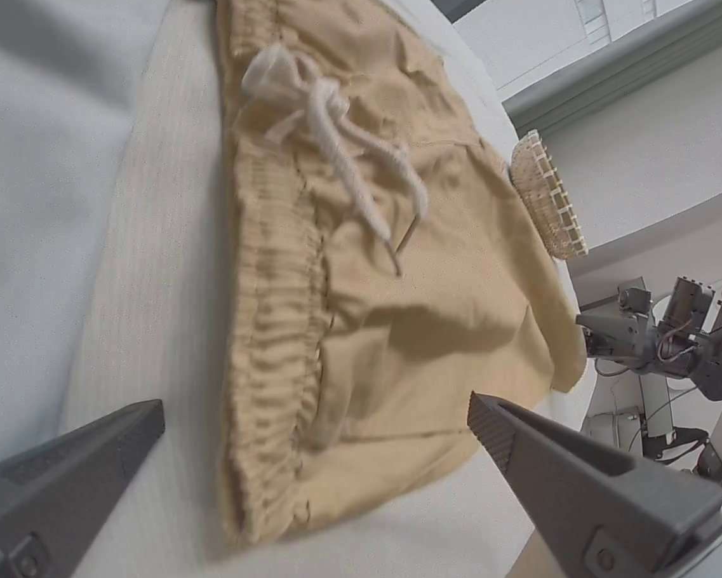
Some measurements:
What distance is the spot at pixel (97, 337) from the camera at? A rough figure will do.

Looks like 7 centimetres.

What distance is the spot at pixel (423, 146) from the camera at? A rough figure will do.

Looks like 23 centimetres.

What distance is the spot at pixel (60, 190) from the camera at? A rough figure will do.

Looks like 6 centimetres.

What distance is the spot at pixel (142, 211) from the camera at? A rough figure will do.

Looks like 9 centimetres.

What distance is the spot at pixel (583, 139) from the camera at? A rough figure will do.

Looks like 165 centimetres.

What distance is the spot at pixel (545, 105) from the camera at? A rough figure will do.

Looks like 152 centimetres.

